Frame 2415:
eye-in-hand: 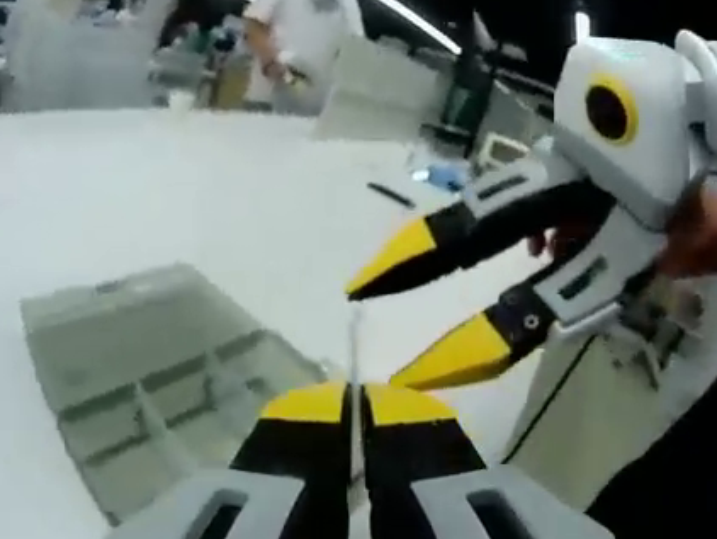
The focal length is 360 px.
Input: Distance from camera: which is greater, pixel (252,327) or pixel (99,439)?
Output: pixel (252,327)
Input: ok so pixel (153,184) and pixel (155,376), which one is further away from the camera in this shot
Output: pixel (153,184)
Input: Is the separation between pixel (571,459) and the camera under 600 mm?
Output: no
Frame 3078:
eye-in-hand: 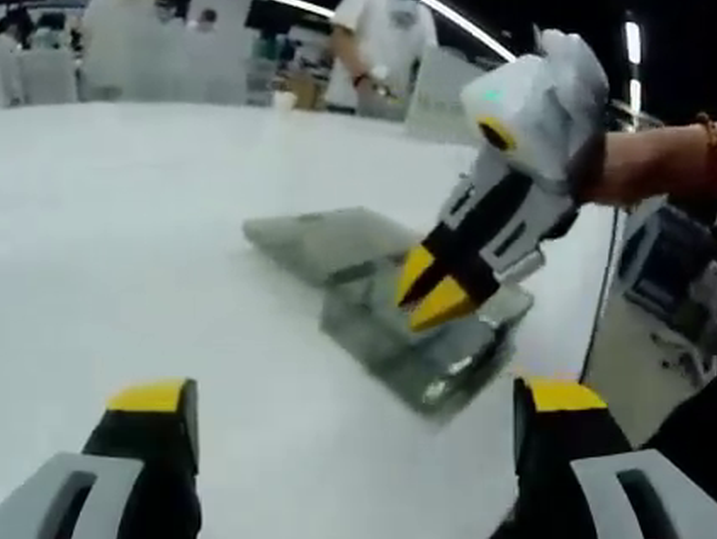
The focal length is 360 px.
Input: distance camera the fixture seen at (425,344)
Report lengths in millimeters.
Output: 225 mm
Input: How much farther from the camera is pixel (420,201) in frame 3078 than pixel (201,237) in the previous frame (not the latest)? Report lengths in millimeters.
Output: 221 mm
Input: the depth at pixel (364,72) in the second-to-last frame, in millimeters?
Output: 1111 mm
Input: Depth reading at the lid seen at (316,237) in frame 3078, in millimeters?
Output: 374 mm
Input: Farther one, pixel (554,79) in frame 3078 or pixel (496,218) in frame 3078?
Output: pixel (496,218) in frame 3078
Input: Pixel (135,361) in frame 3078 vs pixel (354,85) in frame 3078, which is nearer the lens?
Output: pixel (135,361) in frame 3078
